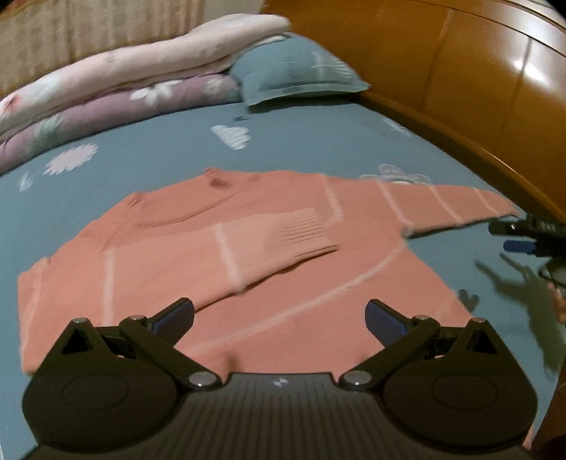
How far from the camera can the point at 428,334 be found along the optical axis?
0.08 metres

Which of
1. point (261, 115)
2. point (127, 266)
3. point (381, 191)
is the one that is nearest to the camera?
point (127, 266)

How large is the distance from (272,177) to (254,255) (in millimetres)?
179

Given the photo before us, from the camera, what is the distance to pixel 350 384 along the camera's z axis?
0.06 metres

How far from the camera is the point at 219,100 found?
2.282 ft

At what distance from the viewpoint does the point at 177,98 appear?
63.4cm

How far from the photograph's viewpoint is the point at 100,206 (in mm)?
346

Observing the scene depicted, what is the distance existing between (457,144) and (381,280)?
1.872 feet

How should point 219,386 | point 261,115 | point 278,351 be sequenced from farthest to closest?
point 261,115, point 278,351, point 219,386

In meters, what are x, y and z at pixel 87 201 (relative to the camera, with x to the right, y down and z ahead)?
(-0.323, -0.062, 0.353)

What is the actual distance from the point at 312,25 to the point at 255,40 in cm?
41.5

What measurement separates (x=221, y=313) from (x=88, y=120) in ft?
2.22

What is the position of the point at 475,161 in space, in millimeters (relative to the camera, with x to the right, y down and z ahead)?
(528, -206, 542)

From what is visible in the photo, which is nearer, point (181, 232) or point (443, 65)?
point (181, 232)

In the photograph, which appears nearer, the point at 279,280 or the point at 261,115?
the point at 279,280

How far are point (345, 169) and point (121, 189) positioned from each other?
0.40m

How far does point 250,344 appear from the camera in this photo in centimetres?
21.4

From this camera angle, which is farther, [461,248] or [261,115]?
[261,115]

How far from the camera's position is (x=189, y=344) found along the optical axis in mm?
207

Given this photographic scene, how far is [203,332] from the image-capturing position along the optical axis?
0.711 feet

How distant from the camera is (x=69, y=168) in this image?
425 millimetres

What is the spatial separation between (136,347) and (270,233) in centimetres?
23.1

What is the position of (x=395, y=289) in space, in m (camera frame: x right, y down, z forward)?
(0.127, 0.057, 0.267)
